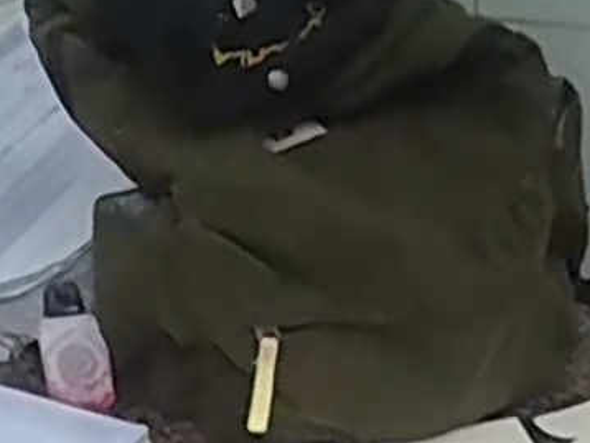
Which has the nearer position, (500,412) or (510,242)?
(510,242)

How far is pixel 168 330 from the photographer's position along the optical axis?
696 mm

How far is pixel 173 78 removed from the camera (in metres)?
0.65

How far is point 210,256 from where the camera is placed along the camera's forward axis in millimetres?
639

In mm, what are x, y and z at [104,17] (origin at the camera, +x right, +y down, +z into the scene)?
(-111, -119, 678)

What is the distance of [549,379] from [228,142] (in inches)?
10.47

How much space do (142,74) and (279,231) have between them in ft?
0.39

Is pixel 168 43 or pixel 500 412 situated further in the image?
pixel 500 412

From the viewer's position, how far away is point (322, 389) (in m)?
0.68

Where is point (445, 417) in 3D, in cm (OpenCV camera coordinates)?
(9.3, 12.1, 70.9)

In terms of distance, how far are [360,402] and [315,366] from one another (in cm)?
4.4

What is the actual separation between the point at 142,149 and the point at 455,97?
0.590 feet

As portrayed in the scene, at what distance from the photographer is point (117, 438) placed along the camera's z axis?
0.70 metres

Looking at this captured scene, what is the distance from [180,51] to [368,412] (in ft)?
0.80

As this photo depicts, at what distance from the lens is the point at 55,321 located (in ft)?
2.39

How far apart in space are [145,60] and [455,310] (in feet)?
0.75

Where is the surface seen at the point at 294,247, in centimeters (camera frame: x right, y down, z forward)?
(-0.1, 1.5, 66.1)

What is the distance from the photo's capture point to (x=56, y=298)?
0.73m

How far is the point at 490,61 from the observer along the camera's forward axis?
0.66 meters

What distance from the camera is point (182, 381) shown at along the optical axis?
0.72 metres
